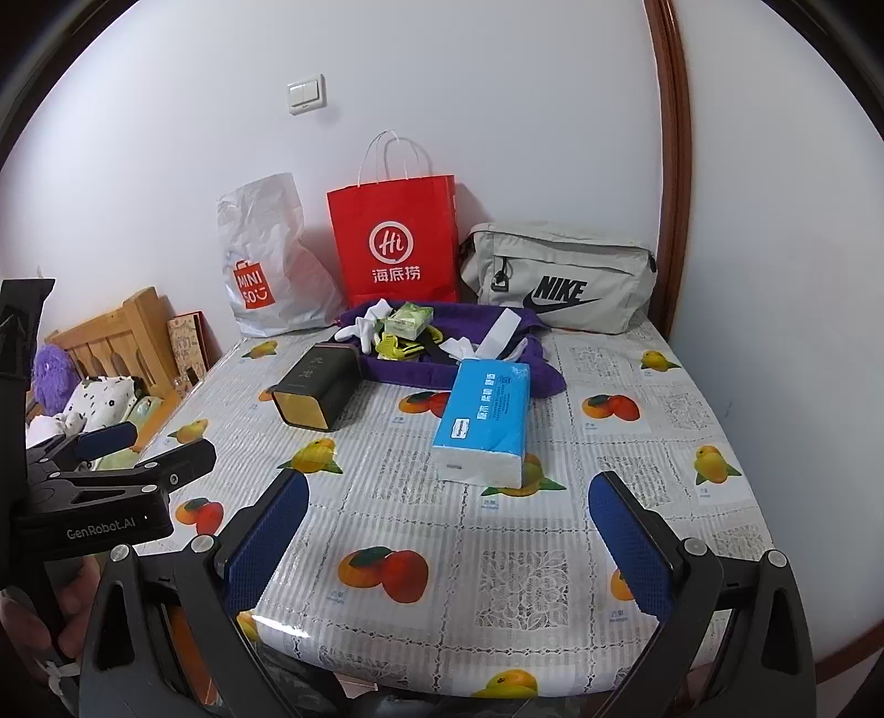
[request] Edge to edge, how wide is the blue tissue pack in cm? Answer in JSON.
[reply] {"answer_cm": 8.6}
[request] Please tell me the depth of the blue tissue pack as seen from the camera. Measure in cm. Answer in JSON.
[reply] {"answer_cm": 32.4}
